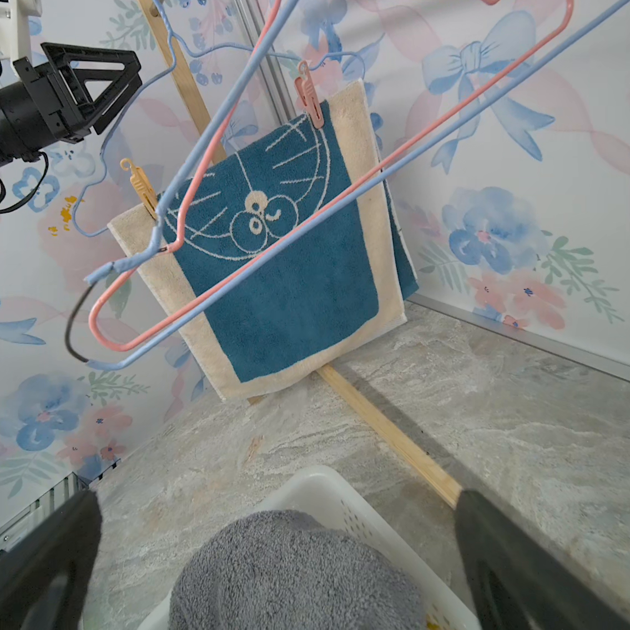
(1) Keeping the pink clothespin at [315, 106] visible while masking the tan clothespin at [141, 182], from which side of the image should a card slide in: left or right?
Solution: left
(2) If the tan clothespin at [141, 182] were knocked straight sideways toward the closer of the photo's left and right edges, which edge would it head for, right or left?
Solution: left
